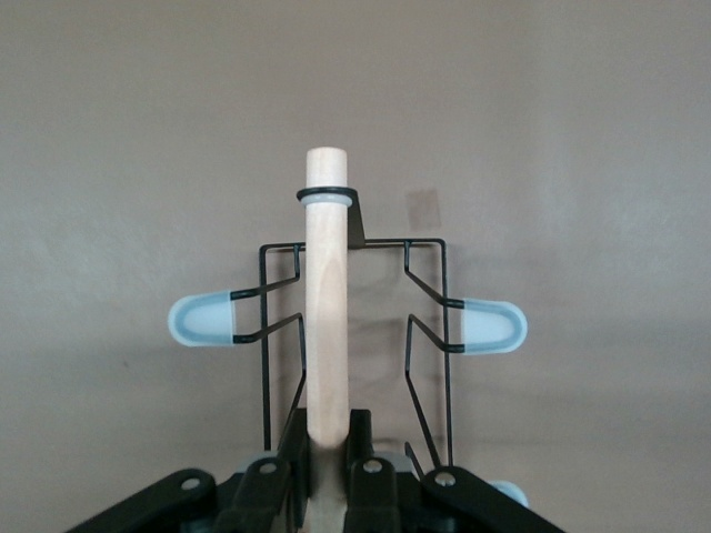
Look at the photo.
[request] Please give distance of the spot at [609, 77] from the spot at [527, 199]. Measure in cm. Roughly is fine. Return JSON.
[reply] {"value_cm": 11}
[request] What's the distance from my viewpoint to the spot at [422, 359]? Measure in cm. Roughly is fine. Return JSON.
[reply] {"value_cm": 31}
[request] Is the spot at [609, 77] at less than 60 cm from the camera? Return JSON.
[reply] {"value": true}
